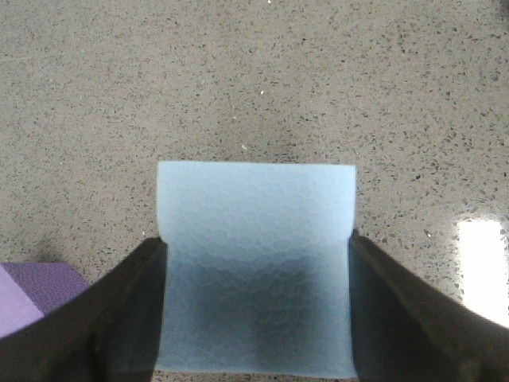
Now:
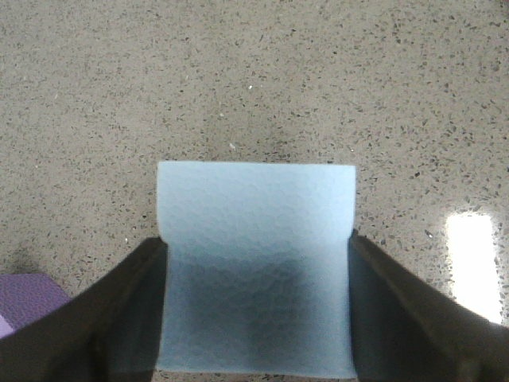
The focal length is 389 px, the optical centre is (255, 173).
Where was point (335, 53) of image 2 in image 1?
[343, 62]
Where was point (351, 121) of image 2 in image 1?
[356, 126]
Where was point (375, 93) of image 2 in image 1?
[380, 100]
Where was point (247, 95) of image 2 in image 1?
[259, 100]
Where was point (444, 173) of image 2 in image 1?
[443, 177]
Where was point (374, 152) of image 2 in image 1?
[378, 155]
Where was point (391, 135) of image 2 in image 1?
[394, 140]
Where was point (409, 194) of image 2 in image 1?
[410, 196]
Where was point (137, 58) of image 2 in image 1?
[156, 63]
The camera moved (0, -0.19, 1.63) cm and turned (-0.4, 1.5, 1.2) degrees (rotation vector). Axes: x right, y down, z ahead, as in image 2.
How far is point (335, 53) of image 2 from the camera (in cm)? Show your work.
In image 1: (343, 62)
Lens distortion: small
Corrected for the turn = (343, 62) rotated by (0.4, -1.5, -1.2) degrees = (330, 58)
Disparity in x = 330 - 335 = -5 px, too small to triangulate
Depth by eye: about 26.0 cm
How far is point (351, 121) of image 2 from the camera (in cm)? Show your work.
In image 1: (356, 126)
Lens distortion: small
Corrected for the turn = (356, 126) rotated by (0.4, -1.5, -1.2) degrees = (344, 122)
Disparity in x = 344 - 351 = -7 px, too small to triangulate
Depth by eye: about 24.7 cm
